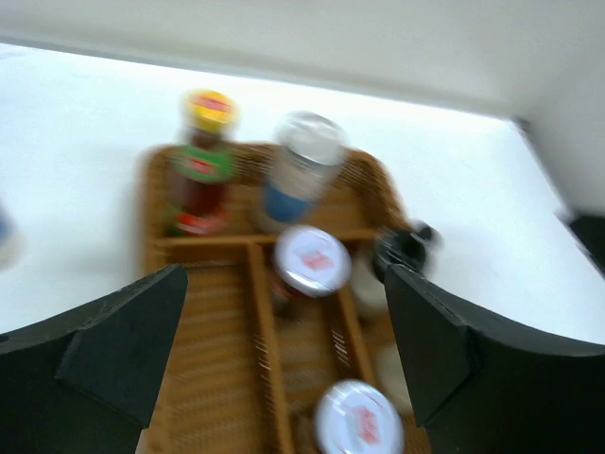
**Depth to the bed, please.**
Not found

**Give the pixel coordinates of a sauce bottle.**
(203, 156)

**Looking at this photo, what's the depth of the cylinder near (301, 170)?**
About 13 inches

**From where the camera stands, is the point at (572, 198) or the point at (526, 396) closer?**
The point at (526, 396)

